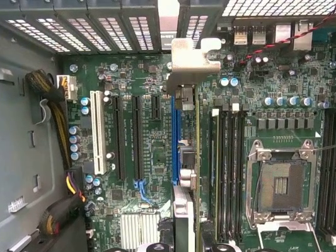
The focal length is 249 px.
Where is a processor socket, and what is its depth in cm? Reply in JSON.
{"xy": [282, 186], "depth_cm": 27.5}
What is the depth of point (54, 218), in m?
0.208
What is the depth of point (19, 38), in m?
0.191
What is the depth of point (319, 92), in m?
0.261
